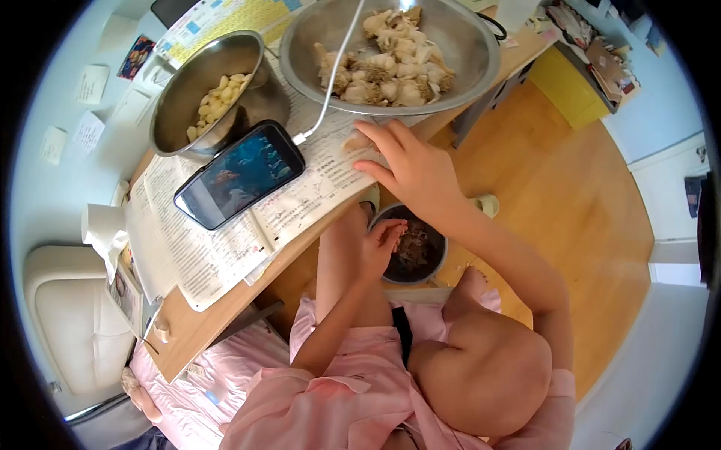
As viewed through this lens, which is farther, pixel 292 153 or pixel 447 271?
pixel 447 271

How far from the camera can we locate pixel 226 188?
0.230m

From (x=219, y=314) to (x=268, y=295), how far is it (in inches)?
29.26

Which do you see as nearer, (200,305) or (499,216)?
(200,305)

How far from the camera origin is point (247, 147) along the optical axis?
206 mm

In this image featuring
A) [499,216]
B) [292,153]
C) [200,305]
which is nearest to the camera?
[292,153]

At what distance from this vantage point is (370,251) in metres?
0.432

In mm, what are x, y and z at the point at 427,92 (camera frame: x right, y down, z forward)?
(78, -171, 245)

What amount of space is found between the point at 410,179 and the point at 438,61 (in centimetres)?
19.1

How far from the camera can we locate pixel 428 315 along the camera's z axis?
54.0 cm

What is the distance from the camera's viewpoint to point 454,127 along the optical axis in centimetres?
95.5

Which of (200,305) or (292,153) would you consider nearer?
(292,153)

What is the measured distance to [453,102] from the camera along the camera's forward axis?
0.635ft

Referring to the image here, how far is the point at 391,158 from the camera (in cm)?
22.5

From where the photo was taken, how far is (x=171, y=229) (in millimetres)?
287

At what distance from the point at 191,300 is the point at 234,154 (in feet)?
0.801

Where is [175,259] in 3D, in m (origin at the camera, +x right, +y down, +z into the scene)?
(-0.305, 0.049, 0.280)

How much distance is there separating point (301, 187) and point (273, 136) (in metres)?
0.072

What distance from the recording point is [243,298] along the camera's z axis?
29.4cm

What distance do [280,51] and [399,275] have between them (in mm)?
751

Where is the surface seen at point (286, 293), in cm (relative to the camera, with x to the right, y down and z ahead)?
(-38.4, 31.7, 107.4)

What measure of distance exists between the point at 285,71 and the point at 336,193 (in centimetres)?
16.4

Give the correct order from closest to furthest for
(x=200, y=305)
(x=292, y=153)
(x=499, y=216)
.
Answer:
(x=292, y=153)
(x=200, y=305)
(x=499, y=216)
